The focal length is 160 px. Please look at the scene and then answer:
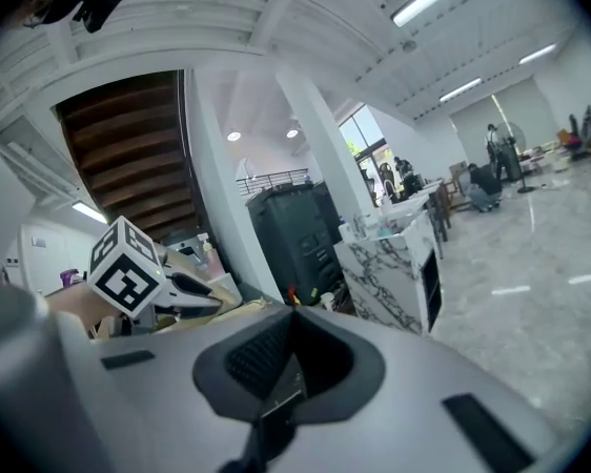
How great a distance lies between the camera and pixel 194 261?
1.366 metres

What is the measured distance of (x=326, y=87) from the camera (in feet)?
5.372

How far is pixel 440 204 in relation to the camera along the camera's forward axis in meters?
1.916

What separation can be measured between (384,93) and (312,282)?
383.6cm

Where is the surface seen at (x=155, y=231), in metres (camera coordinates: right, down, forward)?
(-2.029, -0.041, 1.856)

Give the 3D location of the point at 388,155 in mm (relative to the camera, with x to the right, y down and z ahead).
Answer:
(3377, -2913, 4819)

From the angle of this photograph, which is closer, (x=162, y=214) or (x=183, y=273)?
(x=183, y=273)

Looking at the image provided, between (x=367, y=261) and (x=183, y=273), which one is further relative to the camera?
(x=367, y=261)

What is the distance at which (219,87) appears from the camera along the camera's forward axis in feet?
8.147

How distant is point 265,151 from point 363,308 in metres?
5.388

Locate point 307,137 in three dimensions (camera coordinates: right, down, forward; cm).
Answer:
(11.0, -90.3, 128.4)

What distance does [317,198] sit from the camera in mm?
1435

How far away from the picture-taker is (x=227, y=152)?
0.925 m

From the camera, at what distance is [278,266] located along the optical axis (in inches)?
46.72

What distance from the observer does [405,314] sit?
687 mm

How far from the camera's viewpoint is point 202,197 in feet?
7.334

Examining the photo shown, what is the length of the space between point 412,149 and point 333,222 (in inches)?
201.35

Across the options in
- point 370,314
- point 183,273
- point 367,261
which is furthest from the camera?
point 370,314

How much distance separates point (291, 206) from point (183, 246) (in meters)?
1.107

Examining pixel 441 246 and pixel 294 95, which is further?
pixel 441 246

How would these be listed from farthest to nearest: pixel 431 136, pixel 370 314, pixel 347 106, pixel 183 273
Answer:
1. pixel 347 106
2. pixel 431 136
3. pixel 370 314
4. pixel 183 273

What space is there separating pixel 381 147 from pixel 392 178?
3796mm

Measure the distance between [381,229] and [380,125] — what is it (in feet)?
18.878
